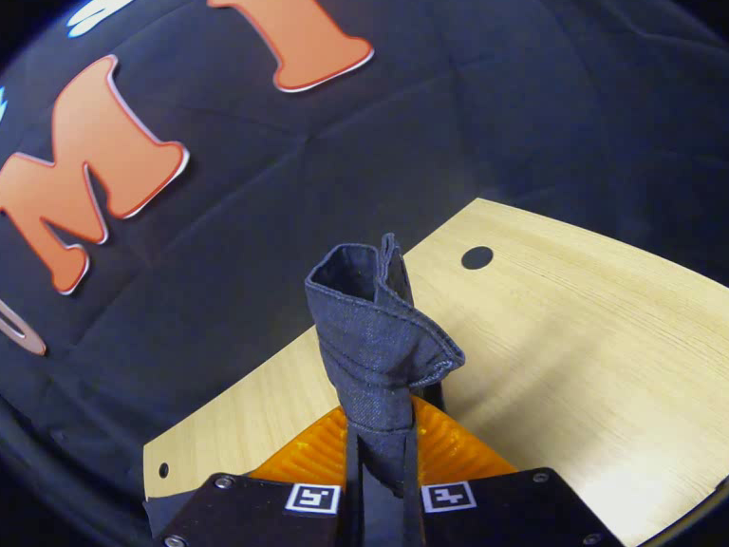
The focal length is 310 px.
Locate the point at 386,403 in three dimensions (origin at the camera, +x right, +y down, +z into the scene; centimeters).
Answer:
(0.8, 5.7, 10.9)

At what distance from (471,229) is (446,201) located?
8.0 centimetres

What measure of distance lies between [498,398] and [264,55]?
0.58 meters

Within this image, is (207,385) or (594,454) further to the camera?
(207,385)

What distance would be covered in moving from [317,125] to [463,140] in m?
0.29

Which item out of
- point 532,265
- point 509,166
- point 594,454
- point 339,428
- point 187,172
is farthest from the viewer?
point 509,166

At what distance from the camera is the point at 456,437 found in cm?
9.8

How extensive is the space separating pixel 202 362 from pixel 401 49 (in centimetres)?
74.0

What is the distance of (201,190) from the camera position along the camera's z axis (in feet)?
1.22

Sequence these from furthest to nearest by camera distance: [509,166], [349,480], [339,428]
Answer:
[509,166], [339,428], [349,480]

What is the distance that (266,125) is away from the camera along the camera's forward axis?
0.36 m

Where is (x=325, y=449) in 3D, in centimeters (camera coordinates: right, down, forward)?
(-1.5, 7.4, 9.5)

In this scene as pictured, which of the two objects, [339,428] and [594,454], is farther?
[594,454]

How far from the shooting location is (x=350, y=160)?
447 millimetres

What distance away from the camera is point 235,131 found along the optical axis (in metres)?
0.35

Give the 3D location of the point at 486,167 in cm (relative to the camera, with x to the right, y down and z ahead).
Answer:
(25.5, -25.4, 57.1)

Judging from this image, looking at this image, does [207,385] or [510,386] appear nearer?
[510,386]

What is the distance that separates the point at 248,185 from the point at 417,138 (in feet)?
0.96

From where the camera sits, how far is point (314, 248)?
50.4cm

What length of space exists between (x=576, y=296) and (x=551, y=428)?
20.0 cm

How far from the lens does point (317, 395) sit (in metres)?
0.44

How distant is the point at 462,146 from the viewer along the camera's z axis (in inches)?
20.62

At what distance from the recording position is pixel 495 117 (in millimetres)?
506
